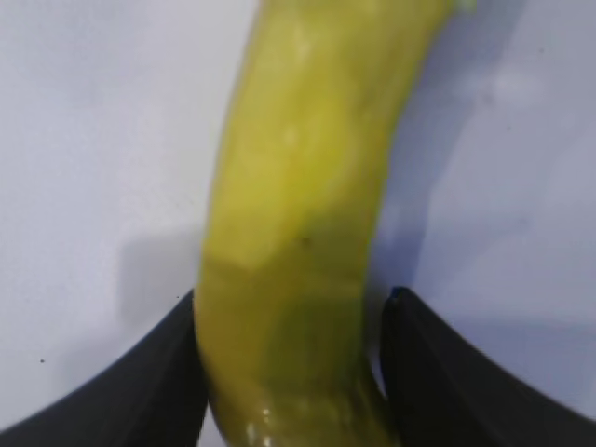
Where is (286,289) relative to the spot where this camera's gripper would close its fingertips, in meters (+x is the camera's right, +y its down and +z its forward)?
(-0.001, -0.010, -0.034)

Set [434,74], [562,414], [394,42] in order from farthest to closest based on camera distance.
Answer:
[434,74], [394,42], [562,414]

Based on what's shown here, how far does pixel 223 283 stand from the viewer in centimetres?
9.0

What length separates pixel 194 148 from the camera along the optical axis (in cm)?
11.8

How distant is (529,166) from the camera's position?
12.0 centimetres

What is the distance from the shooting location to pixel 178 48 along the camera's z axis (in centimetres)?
11.5

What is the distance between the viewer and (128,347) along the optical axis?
12.5cm

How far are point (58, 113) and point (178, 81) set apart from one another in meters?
0.032

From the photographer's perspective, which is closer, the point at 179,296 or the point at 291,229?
the point at 291,229

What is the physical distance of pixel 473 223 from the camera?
121 millimetres

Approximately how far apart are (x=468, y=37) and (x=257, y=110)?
6.3cm

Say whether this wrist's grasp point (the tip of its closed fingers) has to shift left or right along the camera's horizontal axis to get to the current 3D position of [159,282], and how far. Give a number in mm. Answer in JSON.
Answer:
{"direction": "left", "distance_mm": 36}

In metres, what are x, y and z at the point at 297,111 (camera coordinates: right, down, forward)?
(0.000, -0.017, 0.084)

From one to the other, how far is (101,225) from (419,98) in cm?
8.9

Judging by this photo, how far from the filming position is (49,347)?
125 mm

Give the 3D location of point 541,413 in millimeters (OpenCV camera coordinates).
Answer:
(35, 30, 67)

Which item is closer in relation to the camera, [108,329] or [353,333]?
[353,333]

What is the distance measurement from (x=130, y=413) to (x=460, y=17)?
111 mm

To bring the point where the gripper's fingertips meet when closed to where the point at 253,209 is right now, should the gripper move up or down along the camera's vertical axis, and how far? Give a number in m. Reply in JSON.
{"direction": "up", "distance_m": 0.025}

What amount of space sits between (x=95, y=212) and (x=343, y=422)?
8.0 centimetres

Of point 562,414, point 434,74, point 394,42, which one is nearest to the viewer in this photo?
point 562,414

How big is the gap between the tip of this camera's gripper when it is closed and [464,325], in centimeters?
4.6

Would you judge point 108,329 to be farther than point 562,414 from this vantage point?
Yes

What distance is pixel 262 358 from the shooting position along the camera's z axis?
8.9 centimetres

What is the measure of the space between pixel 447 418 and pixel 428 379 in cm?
1.0

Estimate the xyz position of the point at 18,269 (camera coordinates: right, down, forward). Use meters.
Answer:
(-0.075, 0.017, 0.122)

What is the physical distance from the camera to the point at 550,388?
0.127m
